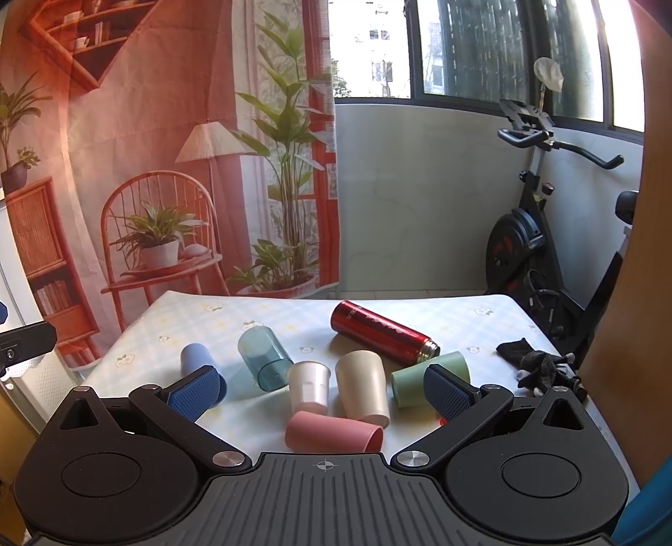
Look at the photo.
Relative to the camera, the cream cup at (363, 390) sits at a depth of 38 cm.
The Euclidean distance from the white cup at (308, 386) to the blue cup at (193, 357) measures 19 cm.
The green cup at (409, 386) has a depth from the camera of 39 cm.
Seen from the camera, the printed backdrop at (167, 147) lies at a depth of 81 cm.
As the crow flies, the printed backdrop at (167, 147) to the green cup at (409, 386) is 93 cm.
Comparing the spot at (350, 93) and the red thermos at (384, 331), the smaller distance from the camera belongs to the red thermos at (384, 331).
